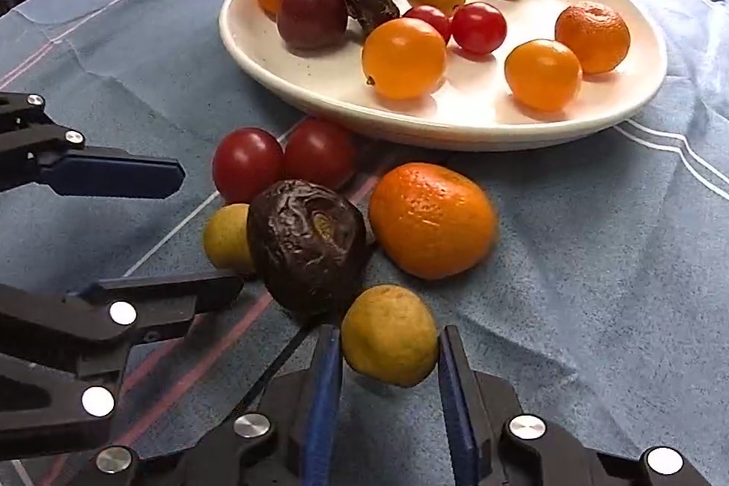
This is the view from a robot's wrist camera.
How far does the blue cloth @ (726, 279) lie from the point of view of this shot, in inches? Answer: 6.3
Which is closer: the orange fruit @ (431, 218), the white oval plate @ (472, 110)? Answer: orange fruit
